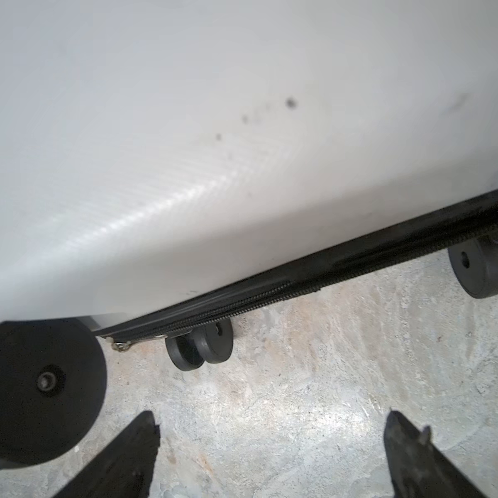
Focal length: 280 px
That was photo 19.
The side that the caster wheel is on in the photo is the left.
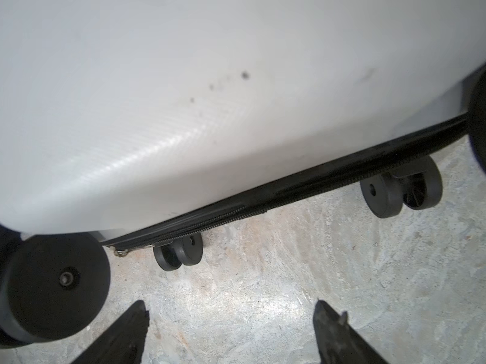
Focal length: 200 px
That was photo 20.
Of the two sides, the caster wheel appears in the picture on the left.
